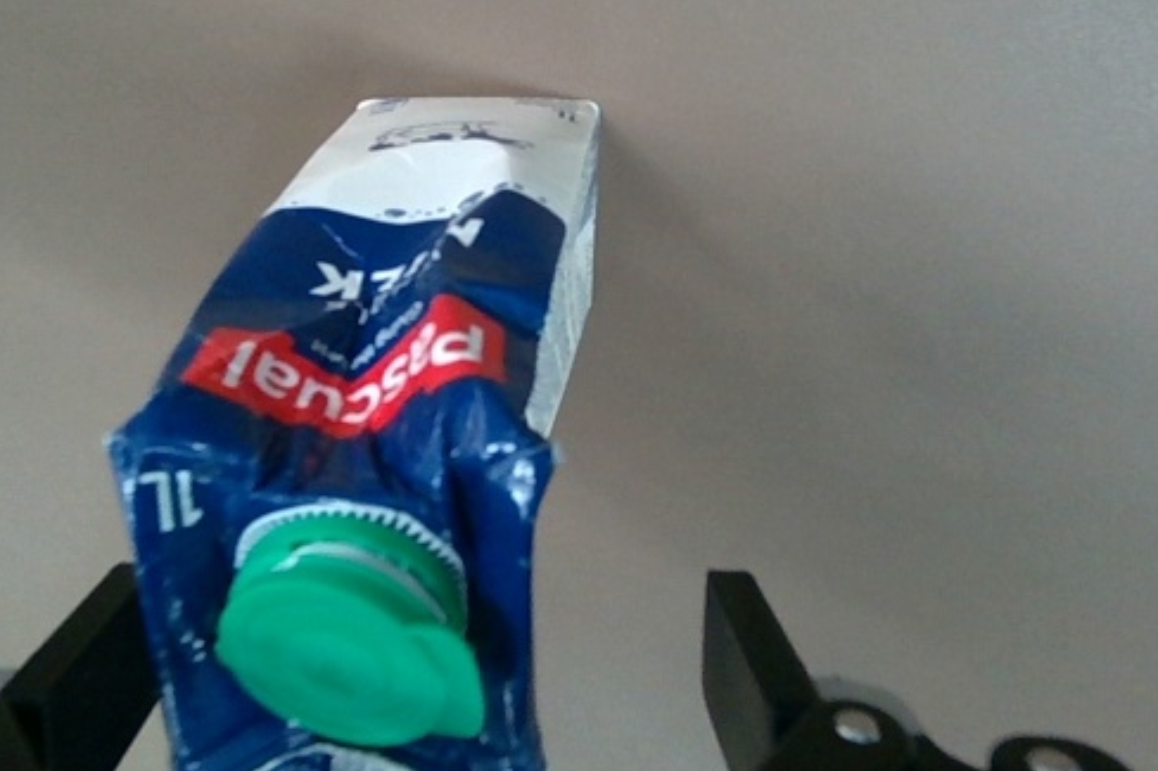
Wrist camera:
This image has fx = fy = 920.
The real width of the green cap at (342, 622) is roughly 30 millimetres.
